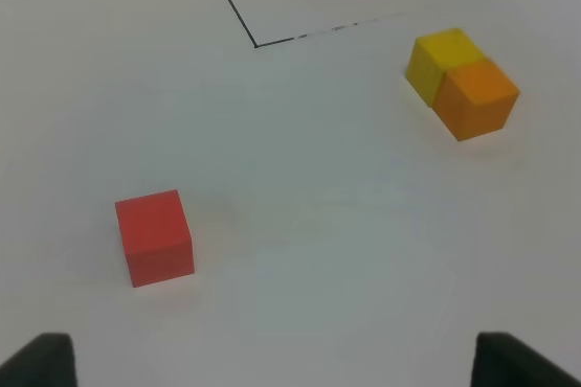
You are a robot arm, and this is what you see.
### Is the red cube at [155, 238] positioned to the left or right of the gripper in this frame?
Left

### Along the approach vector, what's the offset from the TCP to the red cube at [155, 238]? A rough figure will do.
About 24 cm

